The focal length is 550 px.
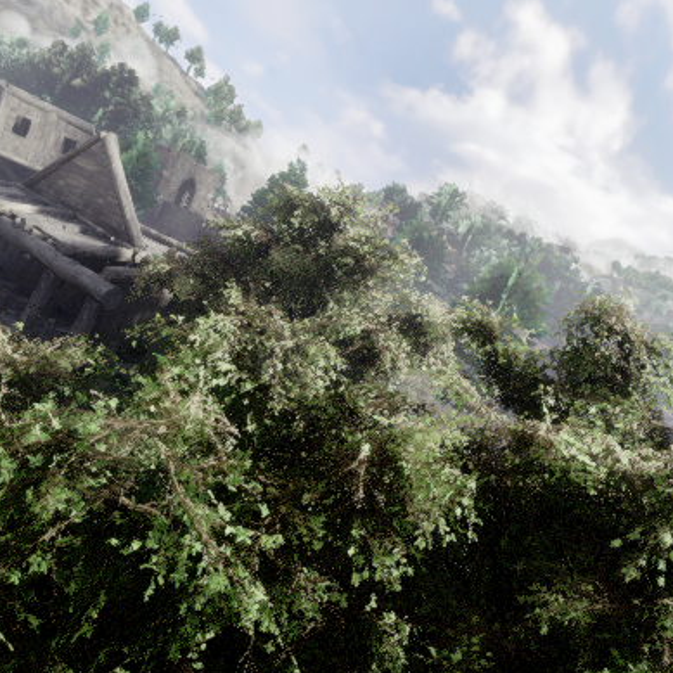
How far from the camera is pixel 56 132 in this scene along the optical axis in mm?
28184

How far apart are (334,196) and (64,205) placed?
1258cm

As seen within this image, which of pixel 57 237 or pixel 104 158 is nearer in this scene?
pixel 57 237

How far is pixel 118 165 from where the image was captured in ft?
62.2

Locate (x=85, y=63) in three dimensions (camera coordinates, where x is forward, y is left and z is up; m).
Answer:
(76.04, 34.60, 37.91)

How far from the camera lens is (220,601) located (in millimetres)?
3366

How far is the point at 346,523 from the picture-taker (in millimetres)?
3688

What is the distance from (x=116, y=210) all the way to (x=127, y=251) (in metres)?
2.18

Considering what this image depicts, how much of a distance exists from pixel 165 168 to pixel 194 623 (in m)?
50.8

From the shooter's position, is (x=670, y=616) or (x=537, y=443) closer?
(x=670, y=616)

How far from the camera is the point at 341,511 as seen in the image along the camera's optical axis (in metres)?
3.63

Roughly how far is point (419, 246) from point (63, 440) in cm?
4403

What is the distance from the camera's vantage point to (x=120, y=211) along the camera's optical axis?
18.2 m

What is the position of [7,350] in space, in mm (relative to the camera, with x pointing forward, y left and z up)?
(5775, 3376, -135)

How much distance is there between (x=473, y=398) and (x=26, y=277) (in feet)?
60.0

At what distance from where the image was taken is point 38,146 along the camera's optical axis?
2779 cm

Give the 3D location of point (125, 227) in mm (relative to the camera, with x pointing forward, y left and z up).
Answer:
(17833, 6763, 3528)

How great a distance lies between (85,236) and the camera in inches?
696

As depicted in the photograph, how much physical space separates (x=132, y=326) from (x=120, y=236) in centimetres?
298

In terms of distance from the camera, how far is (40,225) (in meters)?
16.9

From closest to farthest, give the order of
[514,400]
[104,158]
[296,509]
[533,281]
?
[296,509] < [514,400] < [104,158] < [533,281]

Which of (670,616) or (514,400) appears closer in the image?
(670,616)

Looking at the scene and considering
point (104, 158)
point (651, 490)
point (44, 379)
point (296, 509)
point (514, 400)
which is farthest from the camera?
point (104, 158)
